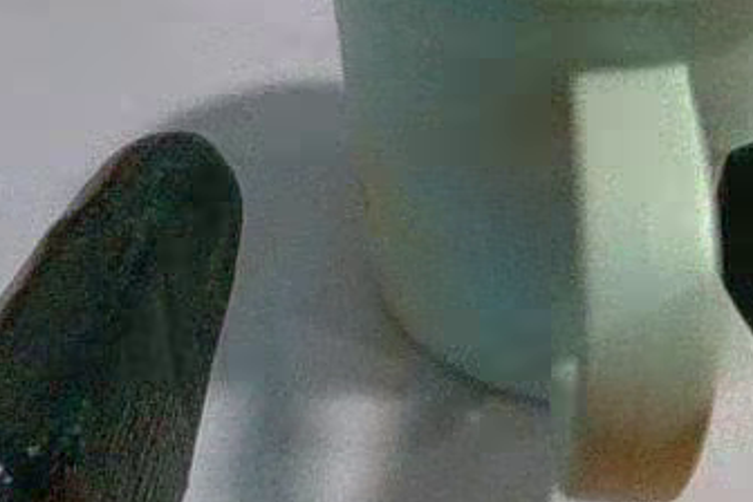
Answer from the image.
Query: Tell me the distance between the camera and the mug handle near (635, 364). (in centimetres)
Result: It's about 8.0 centimetres away.
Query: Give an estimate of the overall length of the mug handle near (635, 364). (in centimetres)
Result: I'd guess 4.4 centimetres.
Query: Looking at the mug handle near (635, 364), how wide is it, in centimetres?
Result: Around 1.2 centimetres, I'd say.
